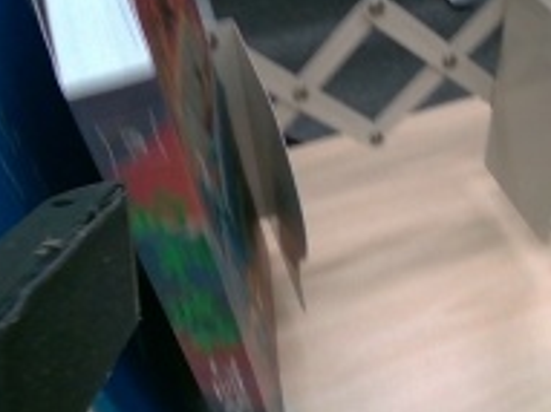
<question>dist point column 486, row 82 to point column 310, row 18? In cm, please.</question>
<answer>About 149.7 cm.</answer>
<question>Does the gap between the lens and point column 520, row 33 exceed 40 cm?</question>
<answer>nope</answer>
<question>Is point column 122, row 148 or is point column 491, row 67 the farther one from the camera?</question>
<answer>Point column 491, row 67 is more distant.</answer>
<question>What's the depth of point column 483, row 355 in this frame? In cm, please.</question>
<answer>32.3 cm.</answer>
